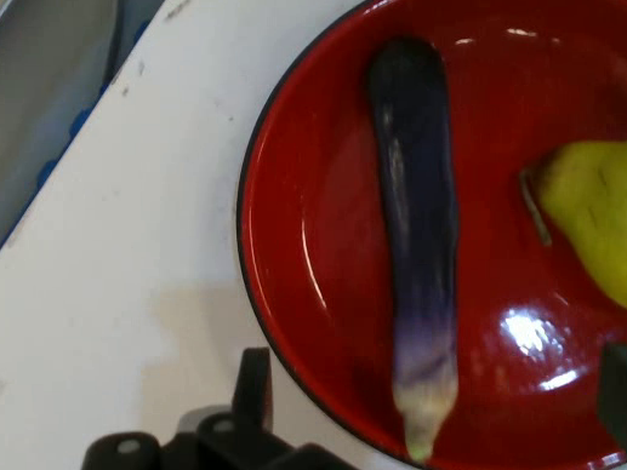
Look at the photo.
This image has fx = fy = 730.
i need the depth for the long purple toy eggplant near (417, 193)
Answer in a sentence. I'd say 348 mm.
What's the depth of the yellow-green toy pear near (622, 222) in this frame? Tell me briefly. Estimated at 311 mm.
How much distance separates the camera from the spot at (136, 426)? Answer in a sentence. I'd estimate 383 mm.
i need the depth for the spot at (455, 148)
Tell me briefly. Maybe 385 mm.
Estimate, in the real 3D scene, the distance from the long purple toy eggplant near (417, 193) to the yellow-green toy pear near (622, 222). Tell me briefly. Approximately 89 mm.
how far away is the spot at (95, 171) from the spot at (525, 74)
Tell me briefly. About 238 mm.
Is the spot at (95, 171) or is the spot at (591, 175) the farther one from the camera? Answer in a sentence. It would be the spot at (95, 171).
